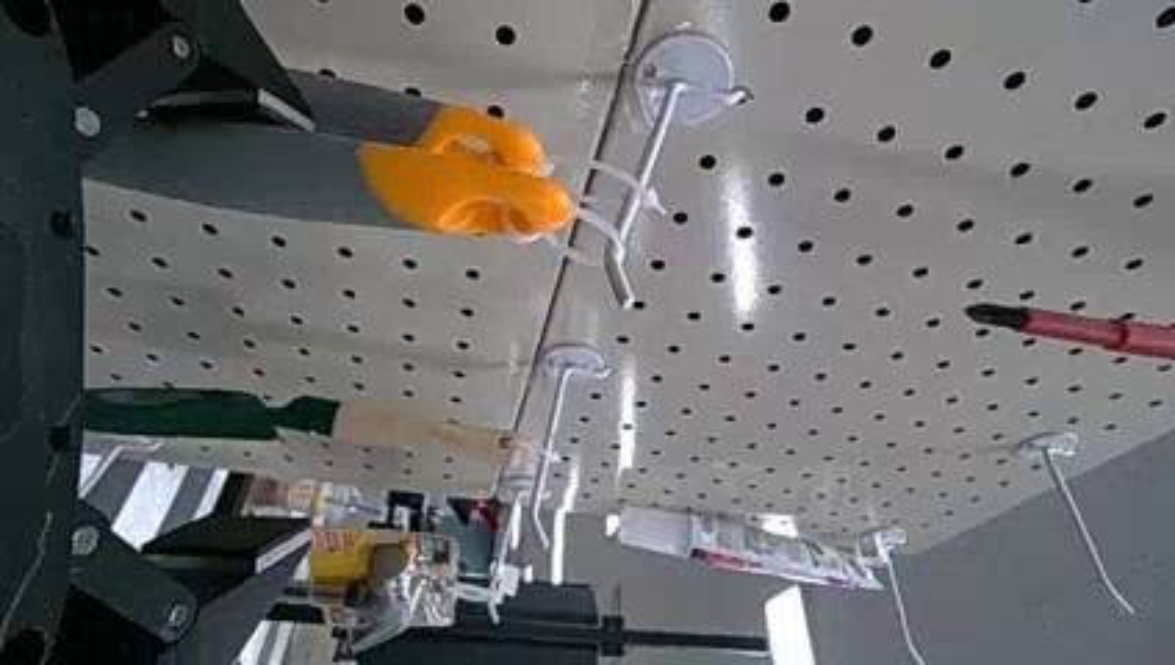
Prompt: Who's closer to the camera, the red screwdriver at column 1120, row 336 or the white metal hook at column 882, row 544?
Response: the red screwdriver

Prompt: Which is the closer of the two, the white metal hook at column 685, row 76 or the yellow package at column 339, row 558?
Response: the white metal hook

